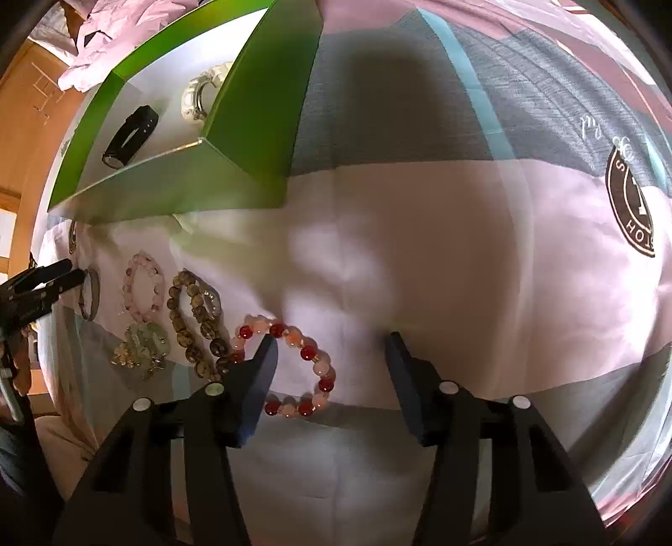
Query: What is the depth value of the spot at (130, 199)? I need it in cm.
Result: approximately 12.7 centimeters
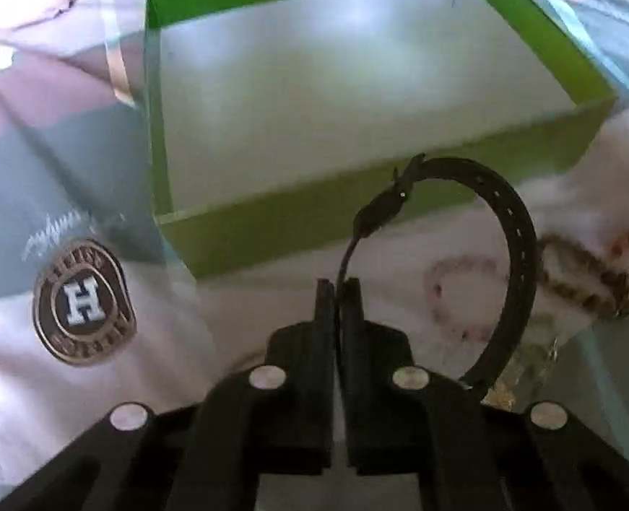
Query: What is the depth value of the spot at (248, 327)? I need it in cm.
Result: approximately 24.4 centimeters
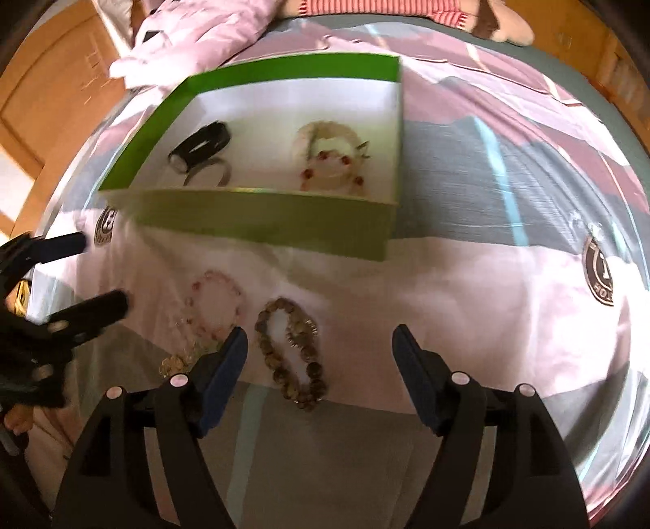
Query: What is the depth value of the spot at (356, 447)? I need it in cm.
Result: approximately 13.3 centimeters
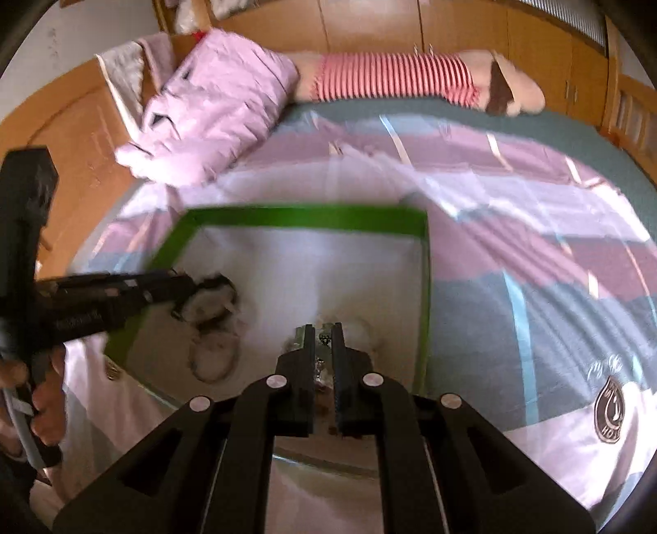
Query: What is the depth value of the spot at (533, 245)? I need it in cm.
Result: approximately 21.6 centimeters
